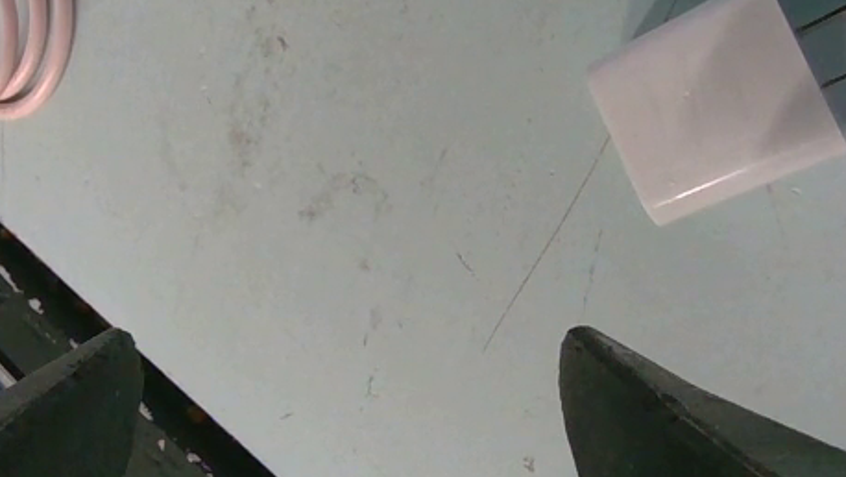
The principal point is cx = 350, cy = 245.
### position of the white charger wrt camera, x right, y down, z forward, units centimetres?
(7.8, -3.1, 16.8)

